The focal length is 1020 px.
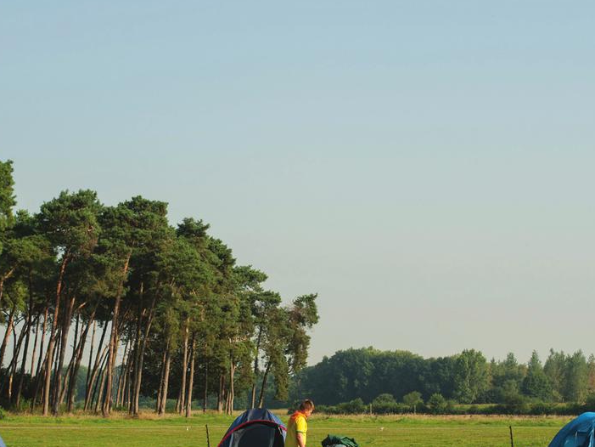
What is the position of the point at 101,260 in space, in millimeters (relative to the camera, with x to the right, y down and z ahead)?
(-14793, 2788, 76112)

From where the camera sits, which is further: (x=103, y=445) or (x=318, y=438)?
(x=318, y=438)

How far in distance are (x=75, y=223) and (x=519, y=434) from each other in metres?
36.8

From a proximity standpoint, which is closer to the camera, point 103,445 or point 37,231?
point 103,445

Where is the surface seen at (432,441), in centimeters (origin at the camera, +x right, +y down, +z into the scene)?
(679, 1098, 5170)

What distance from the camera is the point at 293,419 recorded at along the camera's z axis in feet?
71.9

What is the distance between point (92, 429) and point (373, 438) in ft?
58.3

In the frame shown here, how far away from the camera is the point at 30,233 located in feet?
255

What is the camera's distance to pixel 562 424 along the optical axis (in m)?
75.1

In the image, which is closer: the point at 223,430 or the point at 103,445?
the point at 103,445

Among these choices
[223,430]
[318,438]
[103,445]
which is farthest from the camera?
[223,430]

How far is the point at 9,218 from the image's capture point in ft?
223

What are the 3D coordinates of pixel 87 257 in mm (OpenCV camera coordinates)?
(-16074, 2573, 77300)

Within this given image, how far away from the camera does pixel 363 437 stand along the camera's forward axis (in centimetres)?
5557

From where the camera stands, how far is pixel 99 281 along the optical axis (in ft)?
252

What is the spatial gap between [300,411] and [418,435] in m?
38.3

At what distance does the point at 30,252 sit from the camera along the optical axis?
237 ft

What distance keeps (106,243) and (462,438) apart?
35.1 m

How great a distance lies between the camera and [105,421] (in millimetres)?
74097

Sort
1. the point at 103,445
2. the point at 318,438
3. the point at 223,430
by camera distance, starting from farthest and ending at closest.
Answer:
the point at 223,430
the point at 318,438
the point at 103,445

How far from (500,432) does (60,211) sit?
3642 centimetres

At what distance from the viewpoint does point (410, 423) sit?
262 ft

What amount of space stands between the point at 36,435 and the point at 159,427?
18.9 meters
